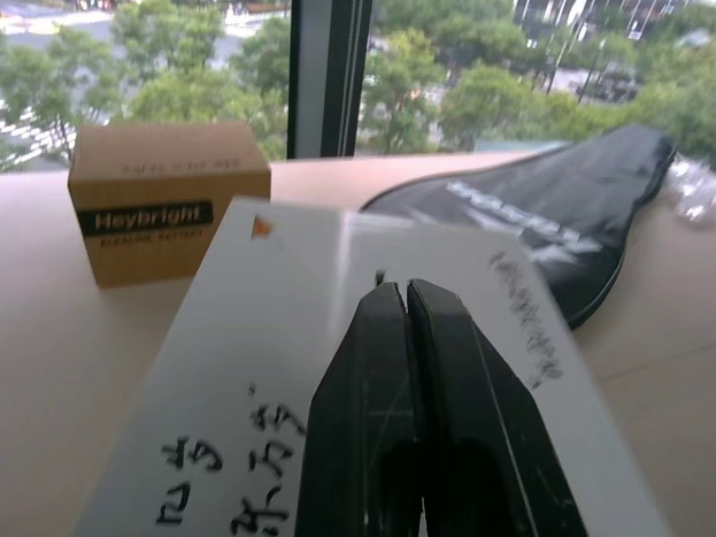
What's the depth to the spot at pixel (274, 419)?
[A] 1.9 in [B] 0.9 in [C] 4.2 in
C
Camera distance of the spot at pixel (77, 185)?
[A] 20.2 in [B] 10.5 in
B
Give me the range from the camera to the spot at pixel (341, 78).
[A] 62.7 in [B] 29.8 in
B
Depth check: which is nearer the camera, the spot at pixel (578, 301) or the spot at pixel (452, 374)?
[A] the spot at pixel (578, 301) [B] the spot at pixel (452, 374)
B
